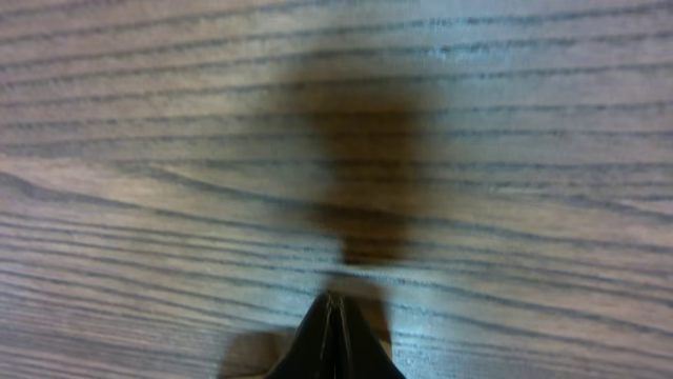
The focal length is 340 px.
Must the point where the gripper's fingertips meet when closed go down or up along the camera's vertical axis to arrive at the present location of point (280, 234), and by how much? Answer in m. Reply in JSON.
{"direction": "up", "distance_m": 0.020}

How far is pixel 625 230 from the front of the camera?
0.317ft

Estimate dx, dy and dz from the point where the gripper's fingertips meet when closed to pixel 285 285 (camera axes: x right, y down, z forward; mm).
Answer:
(-16, -2, 22)

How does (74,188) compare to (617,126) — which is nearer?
(617,126)

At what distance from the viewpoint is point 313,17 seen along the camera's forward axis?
9.5 cm

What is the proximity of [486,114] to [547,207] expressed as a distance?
3.3 centimetres

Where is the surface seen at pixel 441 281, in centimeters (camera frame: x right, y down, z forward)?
(3.4, 3.0, 10.8)

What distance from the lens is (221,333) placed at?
0.125 metres

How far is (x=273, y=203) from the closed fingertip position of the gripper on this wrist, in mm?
38

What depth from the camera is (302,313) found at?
0.118 m

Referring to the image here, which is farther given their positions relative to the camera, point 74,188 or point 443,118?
point 74,188

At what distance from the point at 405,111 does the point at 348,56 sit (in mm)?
22

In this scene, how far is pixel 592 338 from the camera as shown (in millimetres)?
106

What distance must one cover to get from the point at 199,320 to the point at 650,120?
0.153 meters

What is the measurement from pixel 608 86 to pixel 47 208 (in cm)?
18.3

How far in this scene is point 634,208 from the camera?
3.74 inches

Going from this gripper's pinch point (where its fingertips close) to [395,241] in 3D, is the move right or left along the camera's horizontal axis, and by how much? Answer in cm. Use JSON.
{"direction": "right", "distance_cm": 2.0}

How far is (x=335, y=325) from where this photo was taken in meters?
0.088

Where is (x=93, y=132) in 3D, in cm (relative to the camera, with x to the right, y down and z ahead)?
(-8.0, -1.9, 11.3)

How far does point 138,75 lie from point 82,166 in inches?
1.55

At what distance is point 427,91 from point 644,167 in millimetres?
62

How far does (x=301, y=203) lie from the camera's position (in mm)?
109

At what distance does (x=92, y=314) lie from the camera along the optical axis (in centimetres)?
13.2

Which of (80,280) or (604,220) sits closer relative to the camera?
(604,220)

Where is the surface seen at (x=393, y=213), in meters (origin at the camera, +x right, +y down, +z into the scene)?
(0.019, 0.008, 0.105)
